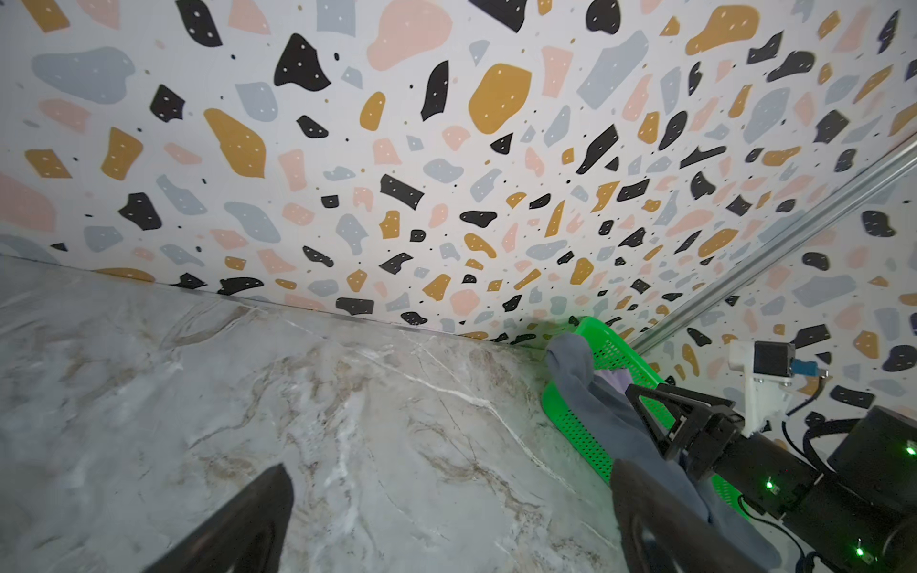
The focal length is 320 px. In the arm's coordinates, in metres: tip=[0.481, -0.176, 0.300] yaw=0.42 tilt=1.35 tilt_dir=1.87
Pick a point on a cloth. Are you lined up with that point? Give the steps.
Cloth: pixel (600, 404)
Spot straight below the gripper: below the image
Offset right in the image ≈ 0.341 m
Offset up in the image ≈ 0.215 m
Image right, in the arm's axes = (cos(yaw), sin(yaw)) = (cos(0.42), sin(0.42)) = (0.913, 0.408)
Image up, in the arm's axes = (-sin(yaw), cos(yaw)) = (-0.408, 0.913)
Move = offset right · image right + offset up · image up = 0.341 · (0.913, 0.408) + 0.215 · (-0.408, 0.913) = (0.224, 0.335) m
Target = tip + move = (0.481, -0.176) + (0.224, 0.335) = (0.705, 0.159) m
Length of the move = √(0.224² + 0.335²) = 0.403 m
Lined up (within 0.02 m)? 0.403 ≥ 0.02, so no
